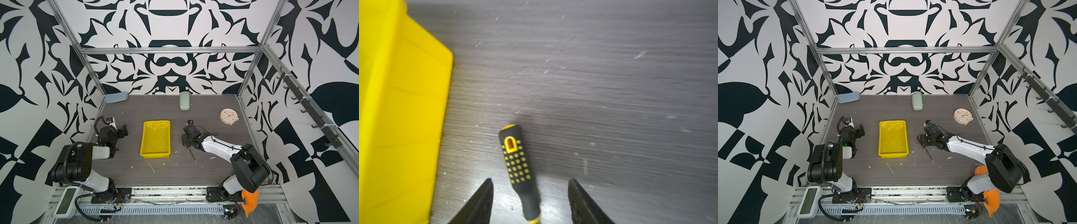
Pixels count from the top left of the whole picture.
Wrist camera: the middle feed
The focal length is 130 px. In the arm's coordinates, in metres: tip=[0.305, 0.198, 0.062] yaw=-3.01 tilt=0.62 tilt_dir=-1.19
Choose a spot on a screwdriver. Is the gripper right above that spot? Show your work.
Screwdriver: at (516, 164)
Going straight down, the gripper lands at: (540, 164)
Gap right in the image: about -0.021 m
Gap up in the image: about 0.005 m
Image right, in the arm's axes = (cos(yaw), sin(yaw)) = (cos(-3.01), sin(-3.01)) = (-0.991, -0.131)
Image up, in the arm's axes = (-sin(yaw), cos(yaw)) = (0.131, -0.991)
Move = gap right * image right + gap up * image up = -0.021 * (-0.991, -0.131) + 0.005 * (0.131, -0.991) = (0.021, -0.002) m
Target = tip + move = (0.305, 0.198) + (0.021, -0.002) = (0.326, 0.196) m
Length of the move = sqrt(0.021^2 + (-0.002)^2) = 0.021 m
Lined up (within 0.02 m)? 0.021 >= 0.02, so no
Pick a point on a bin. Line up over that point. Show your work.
Bin: at (397, 116)
Going straight down, the gripper lands at: (540, 164)
Gap right in the image: about -0.118 m
Gap up in the image: about 0.049 m
Image right, in the arm's axes = (cos(yaw), sin(yaw)) = (cos(-3.01), sin(-3.01)) = (-0.991, -0.131)
Image up, in the arm's axes = (-sin(yaw), cos(yaw)) = (0.131, -0.991)
Move = gap right * image right + gap up * image up = -0.118 * (-0.991, -0.131) + 0.049 * (0.131, -0.991) = (0.123, -0.033) m
Target = tip + move = (0.305, 0.198) + (0.123, -0.033) = (0.428, 0.165) m
Length of the move = sqrt(0.123^2 + (-0.033)^2) = 0.127 m
Lined up before moving (within 0.02 m)? 0.127 >= 0.02, so no
